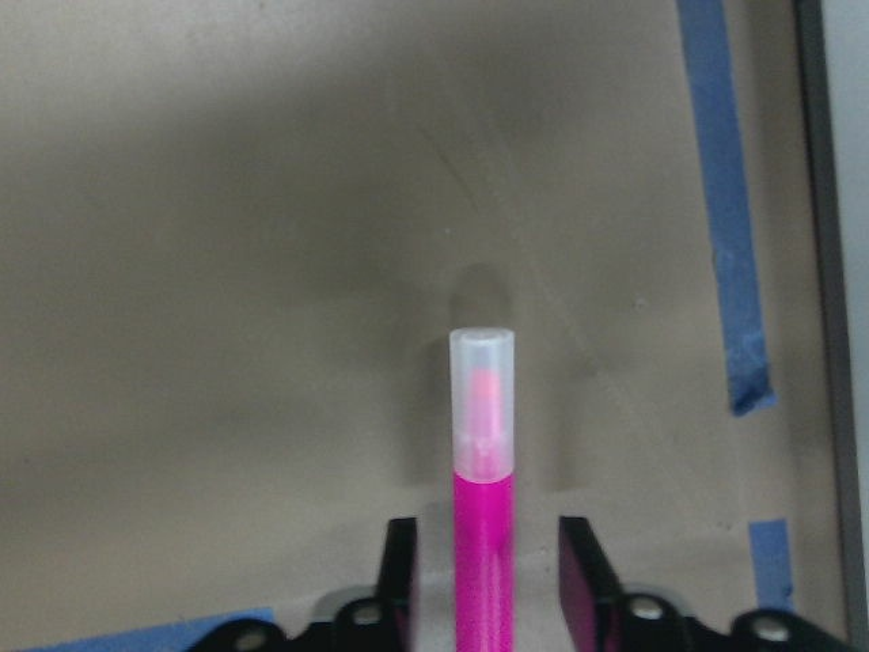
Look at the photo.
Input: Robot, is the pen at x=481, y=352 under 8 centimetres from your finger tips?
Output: yes
